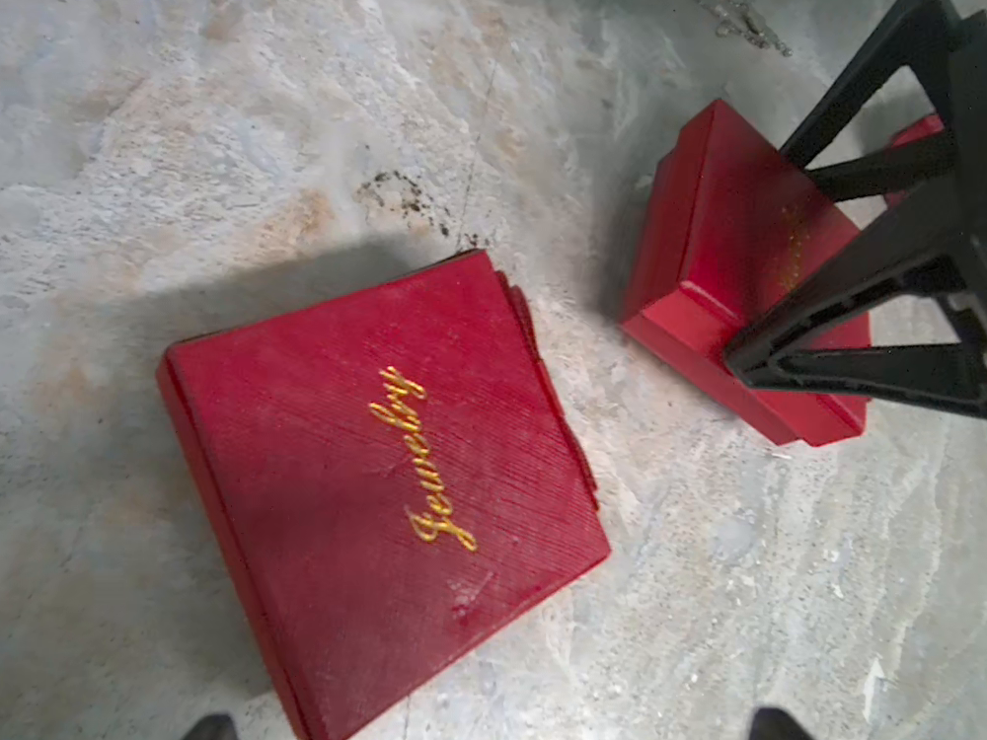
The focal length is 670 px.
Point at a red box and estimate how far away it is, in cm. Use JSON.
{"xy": [382, 453], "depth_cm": 15.4}
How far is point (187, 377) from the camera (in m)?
0.139
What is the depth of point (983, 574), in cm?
30.4
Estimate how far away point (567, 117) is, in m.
0.255
